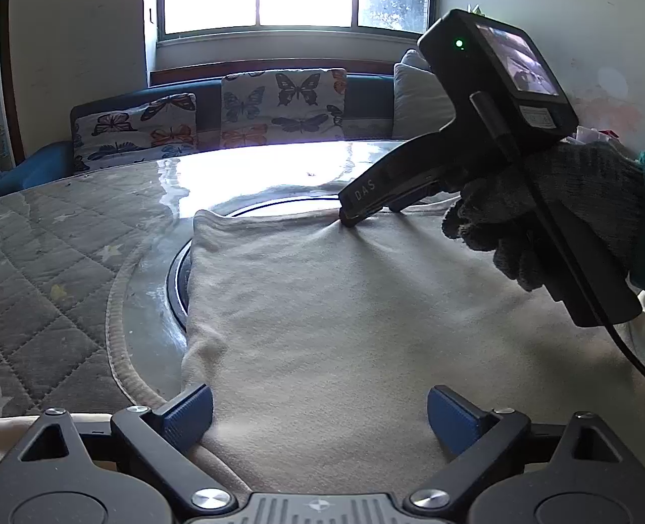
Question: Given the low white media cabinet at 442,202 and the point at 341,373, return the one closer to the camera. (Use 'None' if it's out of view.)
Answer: None

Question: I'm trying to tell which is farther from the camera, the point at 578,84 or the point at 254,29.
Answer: the point at 254,29

